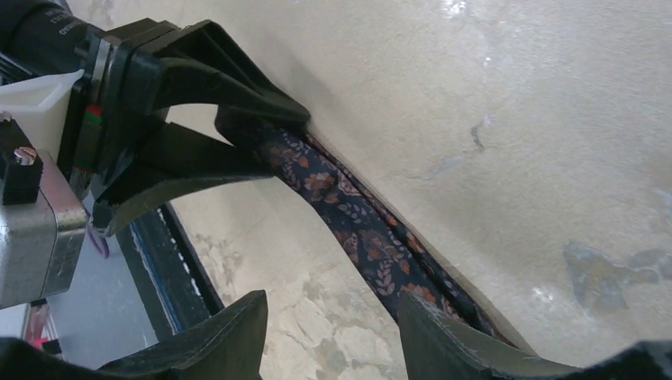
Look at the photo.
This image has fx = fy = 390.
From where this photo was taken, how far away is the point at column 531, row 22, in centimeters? 16.7cm
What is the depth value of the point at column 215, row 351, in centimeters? 8.6cm
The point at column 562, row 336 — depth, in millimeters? 166mm
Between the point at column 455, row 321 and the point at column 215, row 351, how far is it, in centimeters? 6.3cm
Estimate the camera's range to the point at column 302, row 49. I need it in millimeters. 259mm
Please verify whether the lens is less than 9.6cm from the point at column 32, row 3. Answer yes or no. no
